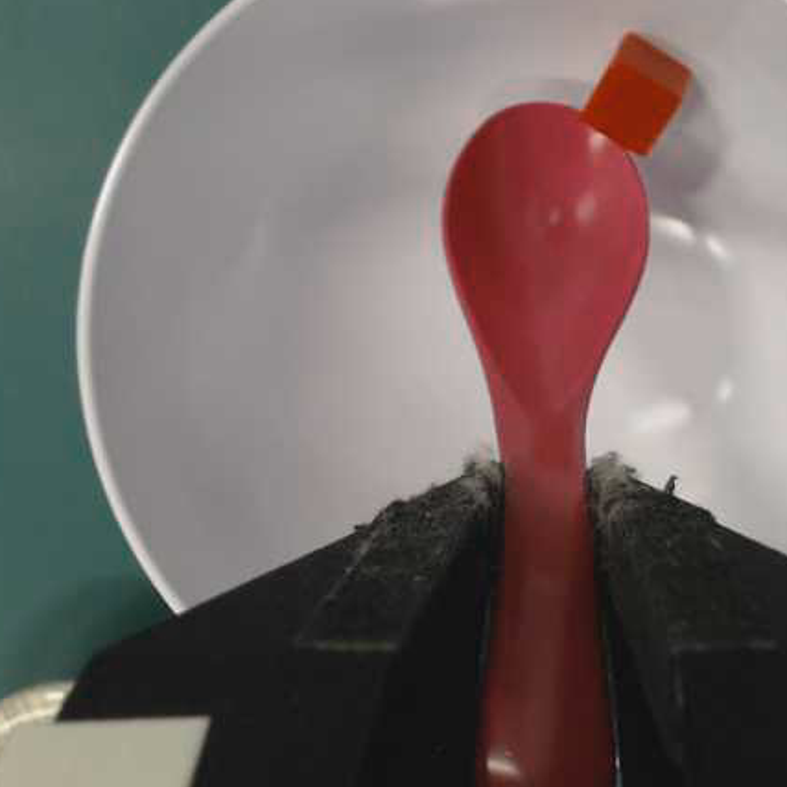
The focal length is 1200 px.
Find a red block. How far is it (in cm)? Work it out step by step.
Pixel: (636, 93)
Edge pixels: (603, 73), (672, 119)
Size in pixels = sqrt((672 - 603)^2 + (119 - 73)^2) = 83 px
Actual size: about 1.5 cm
Depth = focal length * actual size / size in pixels = 1200 * 1.5 / 83 = 21.7 cm
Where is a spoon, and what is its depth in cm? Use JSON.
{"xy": [542, 360], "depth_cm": 15.8}
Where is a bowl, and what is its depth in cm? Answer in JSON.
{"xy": [214, 325], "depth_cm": 23.6}
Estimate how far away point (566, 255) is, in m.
0.166
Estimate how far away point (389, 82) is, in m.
0.234
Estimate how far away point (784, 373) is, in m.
0.242
